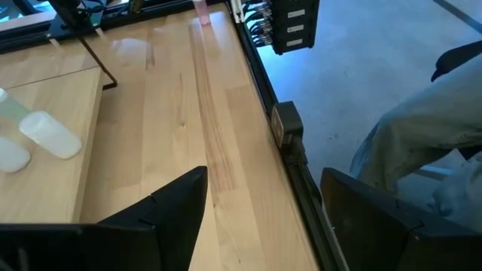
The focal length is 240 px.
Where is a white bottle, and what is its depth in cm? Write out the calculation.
Pixel: (41, 127)
Edge pixels: (42, 146), (60, 123)
Size in pixels = √((60 - 42)² + (146 - 123)²) = 29 px
Actual size ≈ 3.5 cm
Distance = focal length · actual size / size in pixels = 240 · 3.5 / 29 = 29.0 cm
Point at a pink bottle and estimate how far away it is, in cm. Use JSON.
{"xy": [206, 22], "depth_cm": 54.2}
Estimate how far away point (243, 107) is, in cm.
38.9
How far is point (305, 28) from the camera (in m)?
0.665
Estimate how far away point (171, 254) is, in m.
0.067
